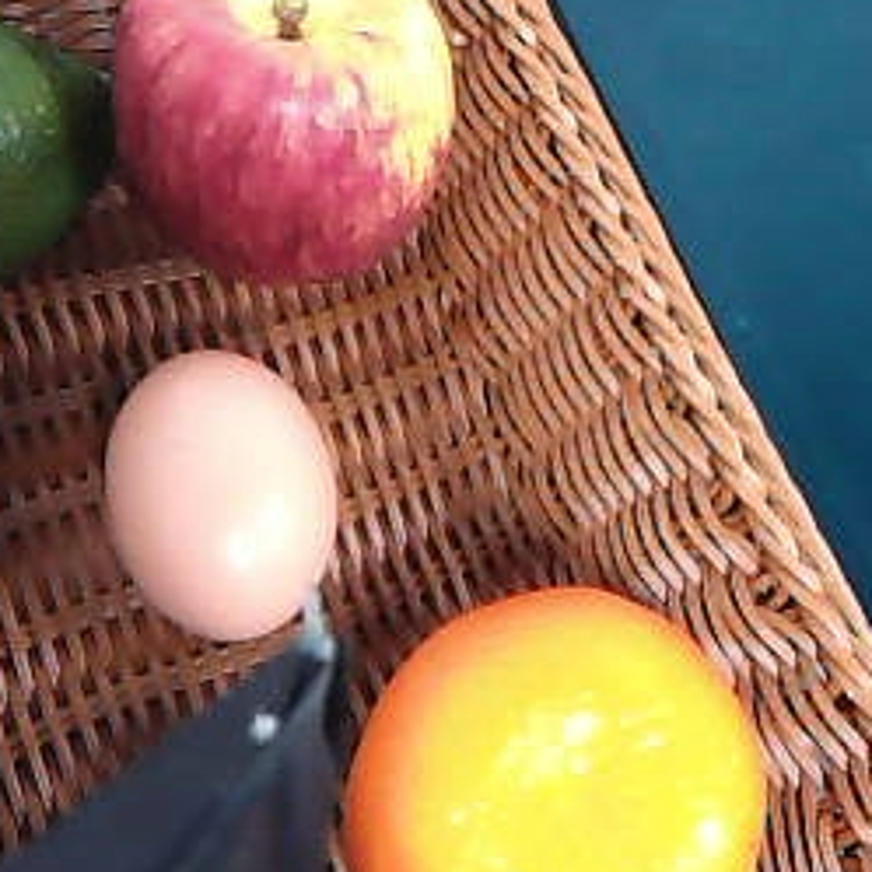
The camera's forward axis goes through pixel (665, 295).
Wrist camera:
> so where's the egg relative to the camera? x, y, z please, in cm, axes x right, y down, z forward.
(-8.6, 3.1, 30.8)
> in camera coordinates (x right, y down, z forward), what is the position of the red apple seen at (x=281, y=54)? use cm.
(-7.5, -4.7, 31.3)
